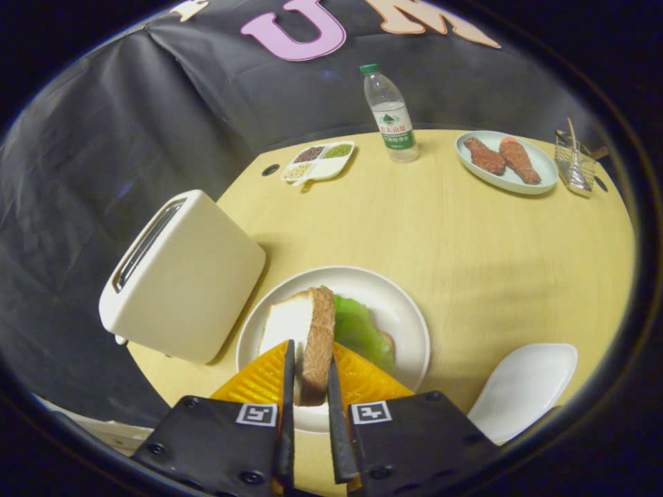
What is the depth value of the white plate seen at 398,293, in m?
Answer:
0.221
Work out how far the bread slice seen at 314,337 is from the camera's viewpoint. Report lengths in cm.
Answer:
11.4
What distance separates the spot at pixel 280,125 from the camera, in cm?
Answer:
66.2
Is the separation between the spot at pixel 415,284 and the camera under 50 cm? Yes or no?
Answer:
yes
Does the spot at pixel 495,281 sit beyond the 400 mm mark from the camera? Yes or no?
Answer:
no
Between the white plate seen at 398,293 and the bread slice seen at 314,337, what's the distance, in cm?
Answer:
13.3
